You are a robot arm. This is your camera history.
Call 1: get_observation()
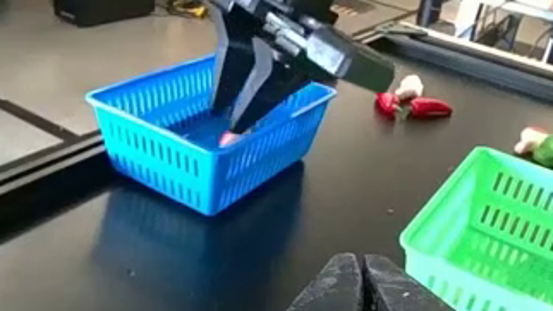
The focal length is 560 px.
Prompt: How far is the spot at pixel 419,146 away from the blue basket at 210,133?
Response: about 7 in

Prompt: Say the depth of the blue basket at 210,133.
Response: about 18 in

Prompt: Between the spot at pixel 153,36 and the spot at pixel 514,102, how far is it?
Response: about 118 in

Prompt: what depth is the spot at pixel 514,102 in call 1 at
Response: about 25 in

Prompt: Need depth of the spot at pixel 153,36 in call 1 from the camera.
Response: about 134 in

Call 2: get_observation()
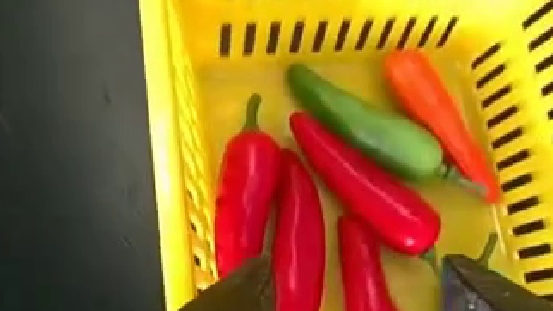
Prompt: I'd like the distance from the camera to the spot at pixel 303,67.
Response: about 7 in

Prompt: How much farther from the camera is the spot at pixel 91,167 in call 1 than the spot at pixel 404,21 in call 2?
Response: 8 in

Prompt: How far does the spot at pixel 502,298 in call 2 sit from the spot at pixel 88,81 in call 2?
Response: about 5 in

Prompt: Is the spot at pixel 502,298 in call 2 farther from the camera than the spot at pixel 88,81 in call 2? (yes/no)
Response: no

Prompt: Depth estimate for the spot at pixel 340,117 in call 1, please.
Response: about 21 in

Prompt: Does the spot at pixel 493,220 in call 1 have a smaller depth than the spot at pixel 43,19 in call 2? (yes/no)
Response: no

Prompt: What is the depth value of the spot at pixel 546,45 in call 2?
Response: about 6 in

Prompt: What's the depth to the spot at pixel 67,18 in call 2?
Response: about 7 in

